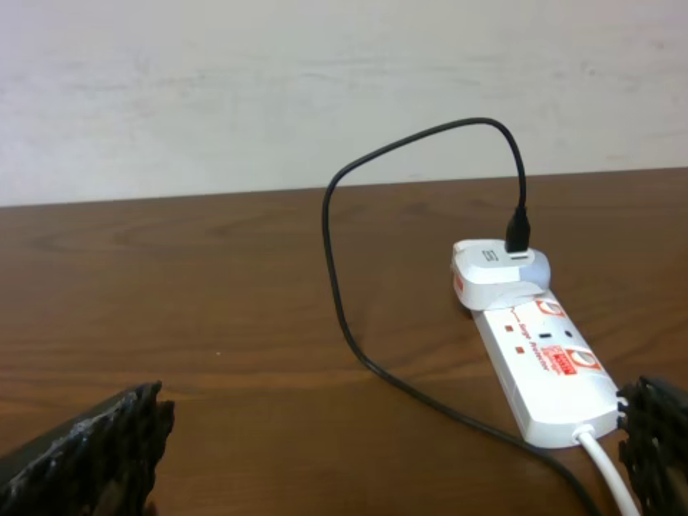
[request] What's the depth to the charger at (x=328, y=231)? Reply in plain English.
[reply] The charger at (x=328, y=231) appears at a camera distance of 0.492 metres.
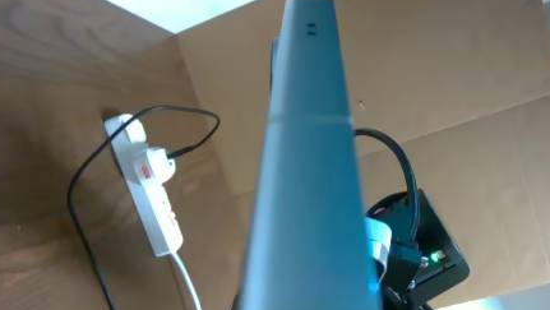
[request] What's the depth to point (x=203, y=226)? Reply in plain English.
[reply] Point (x=203, y=226) appears at a camera distance of 0.807 metres.
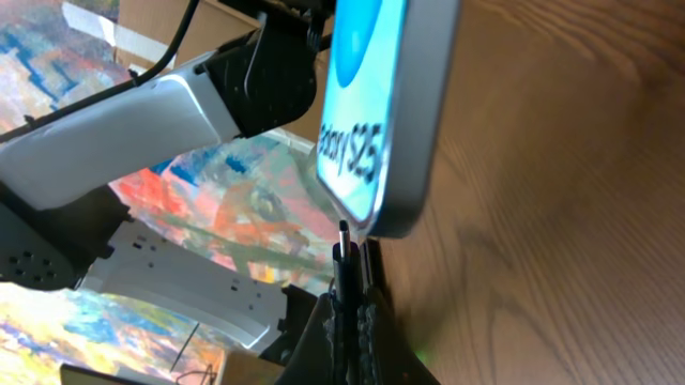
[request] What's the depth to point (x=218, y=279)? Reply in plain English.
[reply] Point (x=218, y=279) appears at a camera distance of 0.365 metres.
